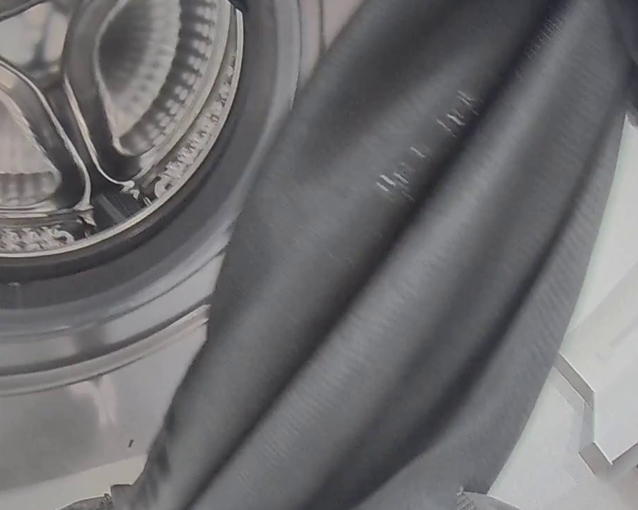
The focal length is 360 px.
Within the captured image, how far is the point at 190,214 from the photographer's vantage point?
0.31 m

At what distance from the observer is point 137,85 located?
450 mm

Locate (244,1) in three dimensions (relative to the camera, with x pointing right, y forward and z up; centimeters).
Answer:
(-4.6, 22.6, 17.7)

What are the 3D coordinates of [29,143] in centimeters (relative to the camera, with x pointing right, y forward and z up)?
(-36.4, 38.2, 16.0)

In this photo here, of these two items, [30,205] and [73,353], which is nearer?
[73,353]

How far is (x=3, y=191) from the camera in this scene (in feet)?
1.25

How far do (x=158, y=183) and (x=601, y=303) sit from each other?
263.3 centimetres

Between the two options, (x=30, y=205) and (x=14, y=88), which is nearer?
(x=14, y=88)

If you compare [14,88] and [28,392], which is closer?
[28,392]

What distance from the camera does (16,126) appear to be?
1.171ft

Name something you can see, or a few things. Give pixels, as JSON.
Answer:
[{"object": "hanging garment", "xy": [418, 244]}]

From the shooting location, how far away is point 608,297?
79.99 inches

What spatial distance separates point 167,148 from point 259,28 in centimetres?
35.2

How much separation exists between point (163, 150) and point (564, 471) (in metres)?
1.74

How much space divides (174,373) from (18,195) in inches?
13.33

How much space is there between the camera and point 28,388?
0.24 meters

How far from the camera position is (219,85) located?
48.8 cm

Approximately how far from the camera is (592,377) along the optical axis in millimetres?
2107
